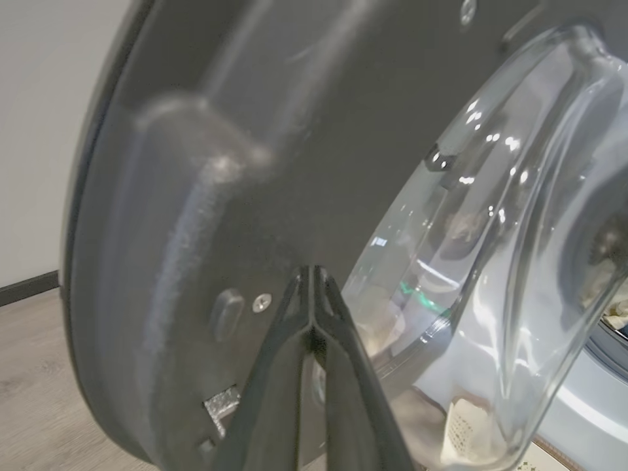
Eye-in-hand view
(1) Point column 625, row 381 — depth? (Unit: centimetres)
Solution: 39.3 cm.
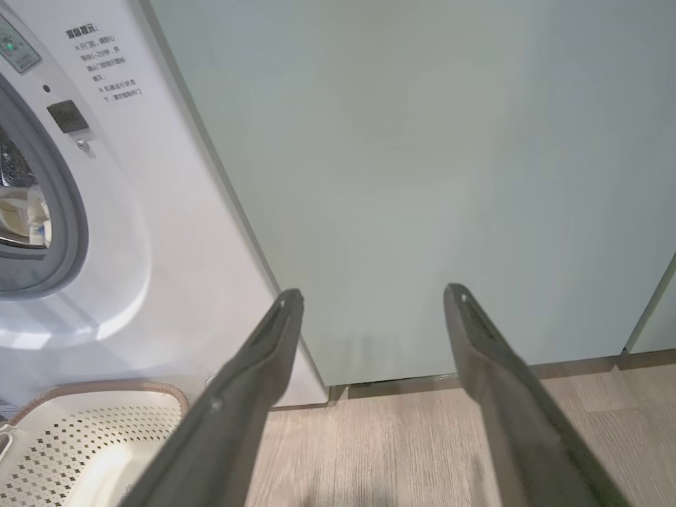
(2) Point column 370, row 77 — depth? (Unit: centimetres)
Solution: 23.0 cm.
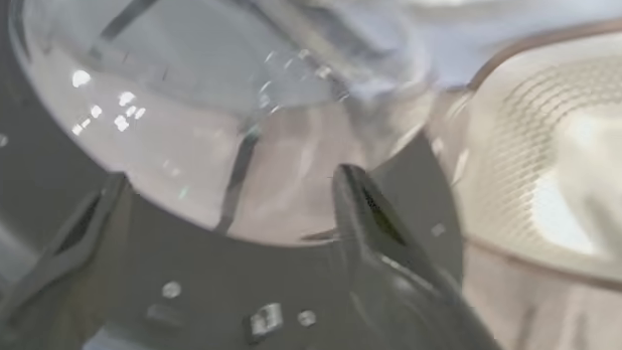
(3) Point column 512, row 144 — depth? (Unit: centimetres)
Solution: 65.5 cm.
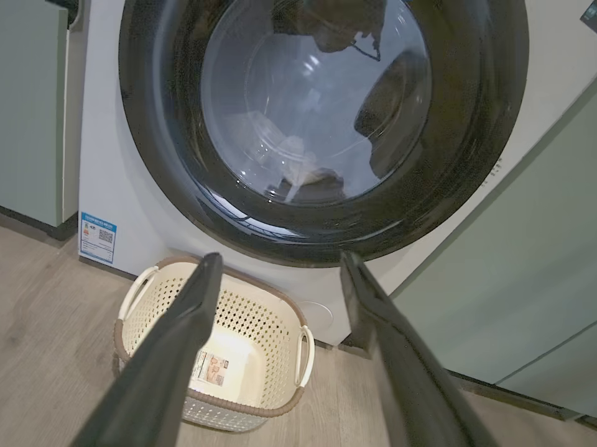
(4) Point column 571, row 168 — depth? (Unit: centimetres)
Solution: 42.9 cm.
